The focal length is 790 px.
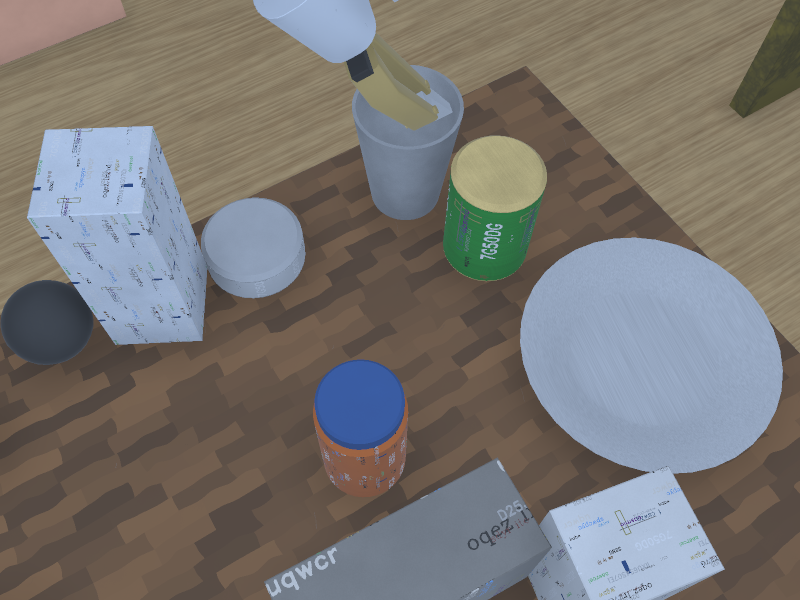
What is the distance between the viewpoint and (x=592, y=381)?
2.085 ft

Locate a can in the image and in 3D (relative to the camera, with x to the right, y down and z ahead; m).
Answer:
(253,247), at (-0.122, -0.044, 0.657)

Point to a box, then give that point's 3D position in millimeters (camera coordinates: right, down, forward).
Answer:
(121, 232), at (-180, -44, 511)

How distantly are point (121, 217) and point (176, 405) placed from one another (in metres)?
0.19

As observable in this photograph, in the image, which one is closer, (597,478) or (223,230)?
(597,478)

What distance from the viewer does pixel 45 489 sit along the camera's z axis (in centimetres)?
59.2

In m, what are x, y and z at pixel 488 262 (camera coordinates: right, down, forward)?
(0.073, -0.031, 0.652)

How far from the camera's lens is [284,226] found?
667 millimetres

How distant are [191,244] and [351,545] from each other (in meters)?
0.28

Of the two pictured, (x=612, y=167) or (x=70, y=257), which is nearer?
(x=70, y=257)

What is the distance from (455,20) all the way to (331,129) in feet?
1.34

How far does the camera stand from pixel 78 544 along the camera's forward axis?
0.57m

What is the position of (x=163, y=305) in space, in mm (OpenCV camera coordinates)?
(-178, 4, 597)

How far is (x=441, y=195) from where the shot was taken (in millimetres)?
728

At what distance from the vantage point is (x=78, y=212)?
1.615 ft

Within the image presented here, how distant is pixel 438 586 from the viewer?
464 mm

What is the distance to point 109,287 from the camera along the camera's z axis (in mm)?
570

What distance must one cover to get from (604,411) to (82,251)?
15.84 inches

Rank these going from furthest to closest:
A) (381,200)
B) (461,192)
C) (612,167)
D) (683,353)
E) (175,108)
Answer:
(175,108)
(612,167)
(381,200)
(683,353)
(461,192)
